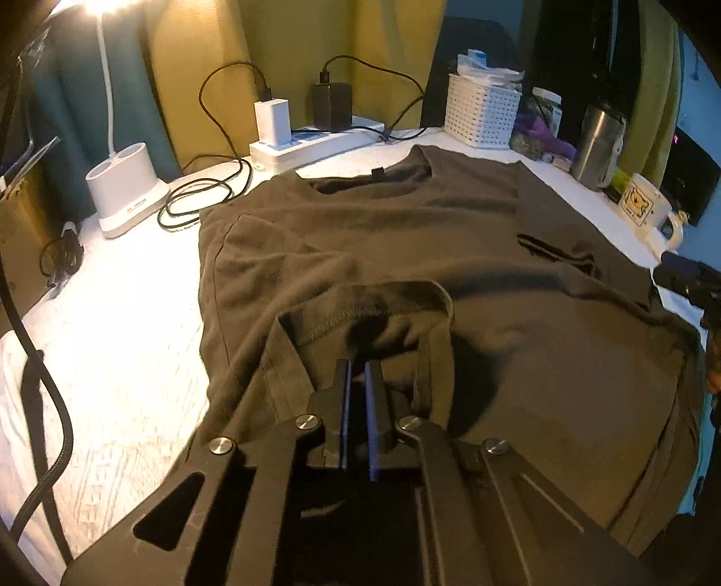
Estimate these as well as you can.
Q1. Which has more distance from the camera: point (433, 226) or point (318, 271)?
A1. point (433, 226)

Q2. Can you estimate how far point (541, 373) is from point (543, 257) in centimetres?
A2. about 11.9 centimetres

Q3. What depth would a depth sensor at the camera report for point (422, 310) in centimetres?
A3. about 14.8 centimetres

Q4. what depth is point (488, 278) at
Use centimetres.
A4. about 18.3 centimetres

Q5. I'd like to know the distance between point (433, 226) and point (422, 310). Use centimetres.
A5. about 10.9 centimetres

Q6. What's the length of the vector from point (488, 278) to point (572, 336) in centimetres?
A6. about 8.3 centimetres

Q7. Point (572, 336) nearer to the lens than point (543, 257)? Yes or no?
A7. yes

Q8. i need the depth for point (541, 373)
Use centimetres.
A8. about 14.5 centimetres

